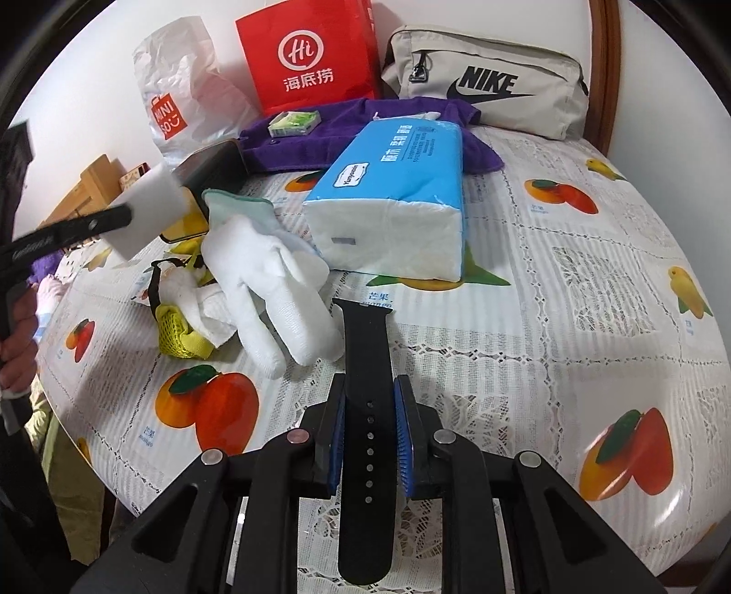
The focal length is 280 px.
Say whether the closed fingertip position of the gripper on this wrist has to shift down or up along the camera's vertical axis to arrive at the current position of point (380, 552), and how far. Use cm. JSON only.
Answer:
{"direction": "down", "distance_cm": 3.8}

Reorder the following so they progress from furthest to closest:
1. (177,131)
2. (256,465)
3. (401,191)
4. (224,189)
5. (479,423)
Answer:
(177,131) → (224,189) → (401,191) → (479,423) → (256,465)

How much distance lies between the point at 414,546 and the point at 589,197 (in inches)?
13.07

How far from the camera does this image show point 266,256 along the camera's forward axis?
13.7 cm

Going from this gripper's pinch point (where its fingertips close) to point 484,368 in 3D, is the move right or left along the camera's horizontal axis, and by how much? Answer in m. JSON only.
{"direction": "right", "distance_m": 0.055}

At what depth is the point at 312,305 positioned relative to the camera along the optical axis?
13.3 cm

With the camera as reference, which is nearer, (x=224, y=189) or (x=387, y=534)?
(x=387, y=534)

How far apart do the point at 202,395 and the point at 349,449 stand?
104 millimetres

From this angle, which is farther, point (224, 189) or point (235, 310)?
point (224, 189)

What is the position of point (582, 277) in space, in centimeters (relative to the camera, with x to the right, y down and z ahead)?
(14.6, -2.4, 15.5)

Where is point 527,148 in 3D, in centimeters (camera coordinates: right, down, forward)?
(21.0, -21.9, 29.0)

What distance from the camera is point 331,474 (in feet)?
0.222

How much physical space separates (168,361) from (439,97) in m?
0.490

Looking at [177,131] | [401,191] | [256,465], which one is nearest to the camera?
[256,465]

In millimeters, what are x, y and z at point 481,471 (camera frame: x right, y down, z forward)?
(29, 42, 61)

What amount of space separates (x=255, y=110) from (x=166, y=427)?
583 mm

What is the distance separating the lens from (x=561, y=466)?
3.63 inches

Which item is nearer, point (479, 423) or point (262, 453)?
point (262, 453)

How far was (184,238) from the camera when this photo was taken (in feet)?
0.824

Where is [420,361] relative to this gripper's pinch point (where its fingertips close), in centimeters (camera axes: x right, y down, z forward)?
(2.3, -1.1, 0.9)

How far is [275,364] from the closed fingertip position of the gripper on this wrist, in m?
0.049

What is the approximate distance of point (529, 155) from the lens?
0.274 meters

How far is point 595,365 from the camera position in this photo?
0.386 feet

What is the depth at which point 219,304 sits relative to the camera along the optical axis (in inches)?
5.81

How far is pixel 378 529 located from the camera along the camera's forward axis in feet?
0.228

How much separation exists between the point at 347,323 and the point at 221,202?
146 millimetres

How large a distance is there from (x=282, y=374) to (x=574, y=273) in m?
0.196
